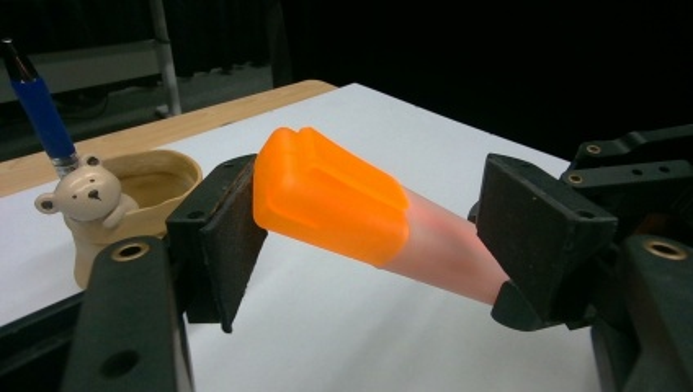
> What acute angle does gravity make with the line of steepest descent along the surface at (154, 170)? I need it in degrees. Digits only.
7
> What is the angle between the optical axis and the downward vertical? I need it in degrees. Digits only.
54
